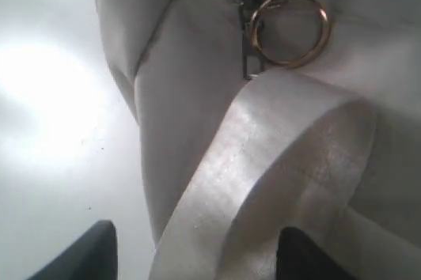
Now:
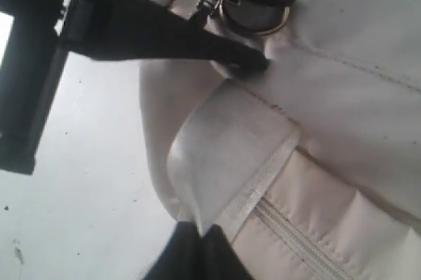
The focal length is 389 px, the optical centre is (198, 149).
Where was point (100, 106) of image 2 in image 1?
[122, 172]
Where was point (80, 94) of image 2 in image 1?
[102, 161]
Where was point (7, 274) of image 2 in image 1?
out of view
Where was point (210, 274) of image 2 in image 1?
on the gripper
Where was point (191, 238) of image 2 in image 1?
on the gripper
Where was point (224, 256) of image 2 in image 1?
on the gripper
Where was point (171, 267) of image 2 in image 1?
on the gripper
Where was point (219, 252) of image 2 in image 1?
on the gripper
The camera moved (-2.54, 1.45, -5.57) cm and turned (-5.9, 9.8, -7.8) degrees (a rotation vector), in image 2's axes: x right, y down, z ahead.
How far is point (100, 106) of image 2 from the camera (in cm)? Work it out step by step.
In image 1: (122, 172)
Lens distortion: small
With the camera's turn undone = (122, 172) rotated by (5.9, -9.8, 7.8) degrees = (50, 116)
Parallax in x = 50 − 100 = -50 px
Pixels from centre = 50 − 198 = -148 px
Depth = (focal length × move right − pixels from centre × move ahead) / parallax = (389 × (-2.54) − (-148) × (-5.57)) / (-50) = (-988.06 − 824.36) / (-50) = -1812.42 / (-50) = 36.2 cm
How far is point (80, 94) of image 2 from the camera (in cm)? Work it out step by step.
In image 1: (102, 161)
Lens distortion: small
With the camera's turn undone = (102, 161) rotated by (5.9, -9.8, 7.8) degrees = (29, 102)
Parallax in x = 29 − 80 = -51 px
Pixels from centre = 29 − 198 = -169 px
Depth = (focal length × move right − pixels from centre × move ahead) / parallax = (389 × (-2.54) − (-169) × (-5.57)) / (-51) = (-988.06 − 941.33) / (-51) = -1929.39 / (-51) = 37.8 cm
